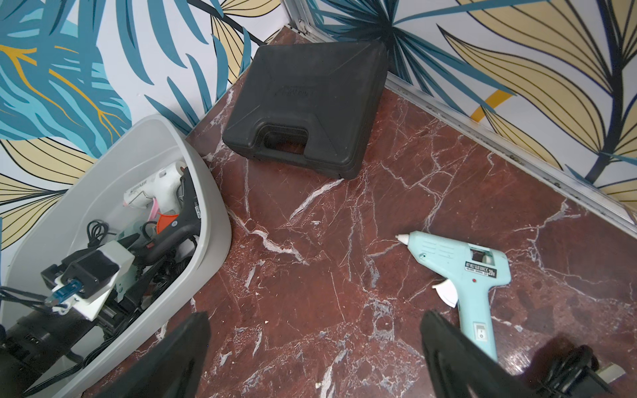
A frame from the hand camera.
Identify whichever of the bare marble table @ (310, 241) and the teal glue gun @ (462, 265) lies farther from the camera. The bare marble table is farther.
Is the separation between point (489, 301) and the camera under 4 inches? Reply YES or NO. NO
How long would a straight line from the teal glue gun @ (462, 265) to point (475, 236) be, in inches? Looks like 1.9 inches.
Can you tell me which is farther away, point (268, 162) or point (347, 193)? I'd go with point (268, 162).
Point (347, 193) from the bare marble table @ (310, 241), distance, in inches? About 3.5 inches apart.
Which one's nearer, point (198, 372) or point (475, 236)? Point (198, 372) is nearer the lens.
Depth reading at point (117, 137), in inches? Looks like 18.0 inches.
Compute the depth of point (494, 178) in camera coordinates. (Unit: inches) The depth is 10.9 inches.
